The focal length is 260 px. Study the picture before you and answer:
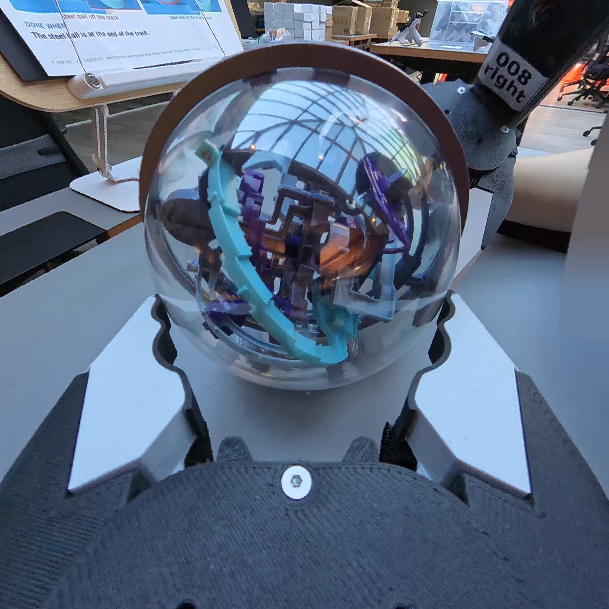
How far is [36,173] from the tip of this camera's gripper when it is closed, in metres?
1.28

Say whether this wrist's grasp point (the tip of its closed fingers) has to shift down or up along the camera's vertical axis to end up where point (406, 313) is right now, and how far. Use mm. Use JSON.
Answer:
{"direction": "down", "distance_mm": 18}

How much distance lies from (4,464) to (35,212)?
13.65 inches

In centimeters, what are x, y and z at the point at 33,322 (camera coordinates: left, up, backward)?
(24.4, -1.6, -23.0)

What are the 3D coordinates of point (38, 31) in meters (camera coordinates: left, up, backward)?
(0.235, 0.241, -0.226)

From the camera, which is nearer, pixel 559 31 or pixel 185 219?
pixel 185 219

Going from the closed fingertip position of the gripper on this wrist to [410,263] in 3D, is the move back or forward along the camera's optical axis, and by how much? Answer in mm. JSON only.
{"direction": "back", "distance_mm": 51}

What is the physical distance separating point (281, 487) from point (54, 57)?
39.1 cm

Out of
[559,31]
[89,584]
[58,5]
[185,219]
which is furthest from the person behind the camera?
[58,5]

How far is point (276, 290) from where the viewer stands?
0.10 m

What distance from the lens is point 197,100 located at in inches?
3.62

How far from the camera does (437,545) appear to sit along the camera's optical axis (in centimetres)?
4.2

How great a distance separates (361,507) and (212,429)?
0.16 m

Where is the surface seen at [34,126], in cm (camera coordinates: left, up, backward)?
(91.2, 60.3, -86.4)

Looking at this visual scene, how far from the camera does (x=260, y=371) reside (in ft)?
0.38

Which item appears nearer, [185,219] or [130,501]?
[130,501]

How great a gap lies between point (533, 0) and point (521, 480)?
208mm

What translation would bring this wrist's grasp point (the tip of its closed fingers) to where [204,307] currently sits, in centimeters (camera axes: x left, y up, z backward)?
(3.9, -1.5, 5.0)

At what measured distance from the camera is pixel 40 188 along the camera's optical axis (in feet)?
3.00

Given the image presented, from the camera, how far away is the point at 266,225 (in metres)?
0.09

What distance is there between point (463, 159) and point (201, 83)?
0.337 ft

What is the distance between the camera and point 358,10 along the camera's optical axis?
137.83 inches

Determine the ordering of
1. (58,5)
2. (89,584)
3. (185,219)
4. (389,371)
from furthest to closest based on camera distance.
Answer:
(58,5), (389,371), (185,219), (89,584)

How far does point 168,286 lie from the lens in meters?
0.11

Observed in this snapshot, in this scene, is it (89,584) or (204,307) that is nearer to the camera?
(89,584)

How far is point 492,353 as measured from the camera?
8.4 cm

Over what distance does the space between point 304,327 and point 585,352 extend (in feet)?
0.92
